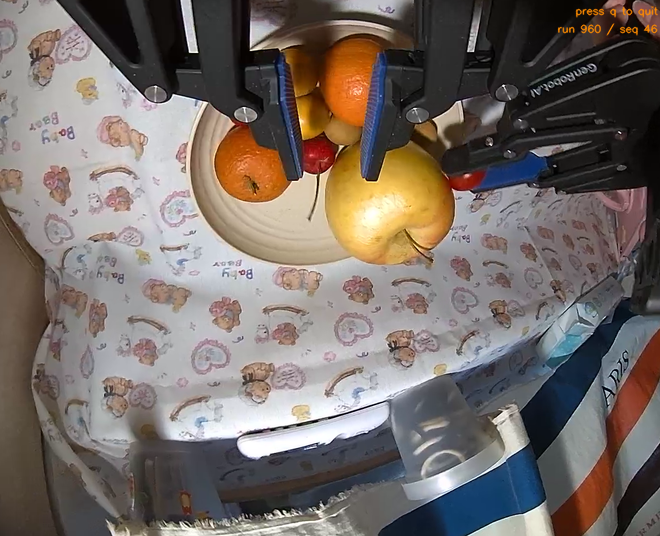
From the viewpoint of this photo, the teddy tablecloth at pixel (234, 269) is 11 inches away.
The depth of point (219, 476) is 11 inches.
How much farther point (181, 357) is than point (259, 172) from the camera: 3 inches.
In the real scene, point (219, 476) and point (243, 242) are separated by 11 inches, point to point.
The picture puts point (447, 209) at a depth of 7 inches.
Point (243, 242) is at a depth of 9 inches.
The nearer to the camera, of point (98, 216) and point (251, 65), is point (251, 65).
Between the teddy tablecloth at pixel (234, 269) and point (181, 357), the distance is 4 inches.
